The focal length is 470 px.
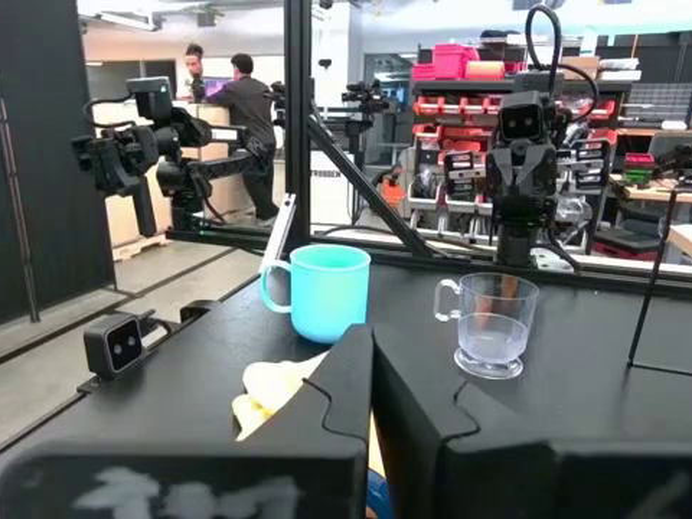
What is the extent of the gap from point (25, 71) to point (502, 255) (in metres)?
2.618

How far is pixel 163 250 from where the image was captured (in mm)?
3907

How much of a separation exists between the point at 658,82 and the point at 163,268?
4.090 m

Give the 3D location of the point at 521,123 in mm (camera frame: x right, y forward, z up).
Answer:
(211, 575, 165)

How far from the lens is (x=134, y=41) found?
404.3 cm

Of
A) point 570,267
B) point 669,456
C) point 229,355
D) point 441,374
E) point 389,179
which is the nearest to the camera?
point 669,456

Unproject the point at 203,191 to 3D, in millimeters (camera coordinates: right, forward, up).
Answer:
(-288, 934, 138)

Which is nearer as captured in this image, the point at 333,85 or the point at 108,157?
the point at 108,157

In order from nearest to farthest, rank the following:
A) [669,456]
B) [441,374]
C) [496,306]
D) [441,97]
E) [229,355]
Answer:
[669,456] → [441,374] → [496,306] → [229,355] → [441,97]

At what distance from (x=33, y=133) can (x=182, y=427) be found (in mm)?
2643

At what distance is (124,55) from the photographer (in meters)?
4.028

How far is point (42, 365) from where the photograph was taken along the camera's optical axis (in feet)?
6.990

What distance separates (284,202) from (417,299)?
0.308 meters

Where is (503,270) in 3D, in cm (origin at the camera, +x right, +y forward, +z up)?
(24.8, 74.9, -1.7)

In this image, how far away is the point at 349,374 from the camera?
7.7cm

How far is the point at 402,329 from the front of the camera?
1.854ft

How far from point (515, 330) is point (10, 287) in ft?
9.023

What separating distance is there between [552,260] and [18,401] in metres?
2.100

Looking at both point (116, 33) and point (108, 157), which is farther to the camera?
point (116, 33)

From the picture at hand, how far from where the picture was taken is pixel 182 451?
0.113 feet

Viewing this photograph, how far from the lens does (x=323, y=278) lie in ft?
1.588

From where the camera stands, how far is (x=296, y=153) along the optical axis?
803 millimetres

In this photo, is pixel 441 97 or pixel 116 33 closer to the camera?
pixel 441 97
